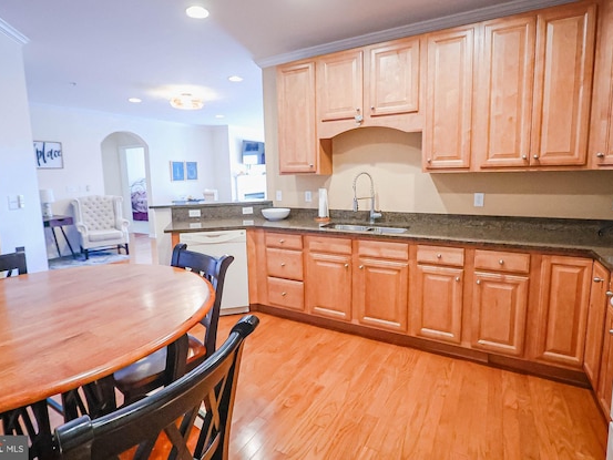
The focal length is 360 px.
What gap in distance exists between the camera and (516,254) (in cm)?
232

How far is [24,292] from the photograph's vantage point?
161 cm

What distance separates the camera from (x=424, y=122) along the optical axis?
2.77 meters

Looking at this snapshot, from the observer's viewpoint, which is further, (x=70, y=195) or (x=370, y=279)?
(x=70, y=195)

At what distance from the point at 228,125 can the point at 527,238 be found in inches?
304

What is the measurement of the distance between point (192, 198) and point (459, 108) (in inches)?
253

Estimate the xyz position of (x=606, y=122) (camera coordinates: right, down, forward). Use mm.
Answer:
(1813, -649, 2187)

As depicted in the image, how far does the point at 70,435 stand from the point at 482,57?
9.59ft

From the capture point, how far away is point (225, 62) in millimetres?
3834

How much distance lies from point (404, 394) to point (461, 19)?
269 centimetres

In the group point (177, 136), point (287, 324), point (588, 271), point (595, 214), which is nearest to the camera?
point (588, 271)

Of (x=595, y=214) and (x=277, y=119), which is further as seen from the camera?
(x=277, y=119)

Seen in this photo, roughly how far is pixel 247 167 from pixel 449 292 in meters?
7.75

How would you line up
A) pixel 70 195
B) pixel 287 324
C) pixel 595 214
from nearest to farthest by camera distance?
pixel 595 214, pixel 287 324, pixel 70 195

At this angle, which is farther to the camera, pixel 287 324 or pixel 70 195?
pixel 70 195

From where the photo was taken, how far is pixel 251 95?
5543 millimetres

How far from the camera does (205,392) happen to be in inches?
28.9

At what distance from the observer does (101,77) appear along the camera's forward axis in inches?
168

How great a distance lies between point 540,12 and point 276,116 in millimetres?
2349

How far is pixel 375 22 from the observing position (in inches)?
113

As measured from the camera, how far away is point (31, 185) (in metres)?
3.24

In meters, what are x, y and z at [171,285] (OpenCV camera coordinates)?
(-0.62, 0.25, 1.67)

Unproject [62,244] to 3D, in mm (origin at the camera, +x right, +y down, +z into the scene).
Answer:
(-4206, 248, 6298)
